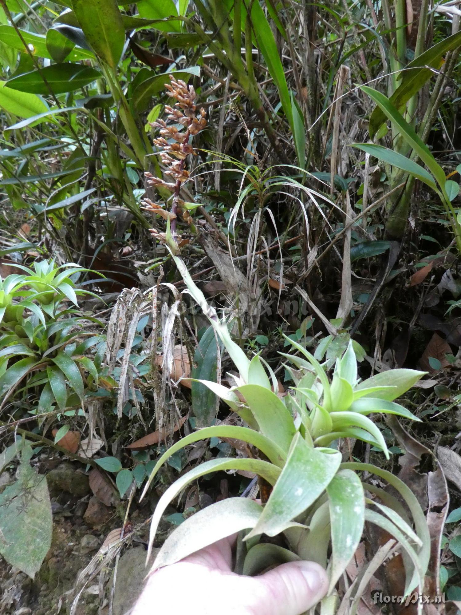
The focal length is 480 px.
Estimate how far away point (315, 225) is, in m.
0.68
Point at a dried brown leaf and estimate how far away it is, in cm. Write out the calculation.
Pixel: (179, 365)
Edge pixels: (174, 346), (188, 388)
Span in the image = √((188 - 174)² + (388 - 346)²) = 44 px
True span ≈ 6.1 cm
Distance = focal length × true span / span in the image = 480 × 6.1 / 44 = 66.5 cm
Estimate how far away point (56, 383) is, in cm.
58.2
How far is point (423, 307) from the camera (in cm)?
74.4
